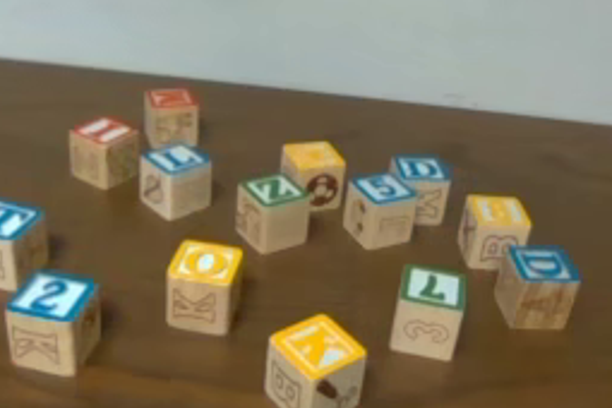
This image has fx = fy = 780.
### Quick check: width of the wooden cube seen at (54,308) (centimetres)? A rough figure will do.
4cm.

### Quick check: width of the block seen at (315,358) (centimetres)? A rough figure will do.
4cm.

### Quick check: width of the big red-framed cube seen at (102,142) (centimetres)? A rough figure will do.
4cm.

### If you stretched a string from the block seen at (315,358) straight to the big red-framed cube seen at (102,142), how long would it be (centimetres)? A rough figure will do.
21cm.

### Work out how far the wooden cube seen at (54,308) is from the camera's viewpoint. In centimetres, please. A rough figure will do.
32cm.

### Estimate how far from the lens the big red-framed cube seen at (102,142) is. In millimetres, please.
447mm.

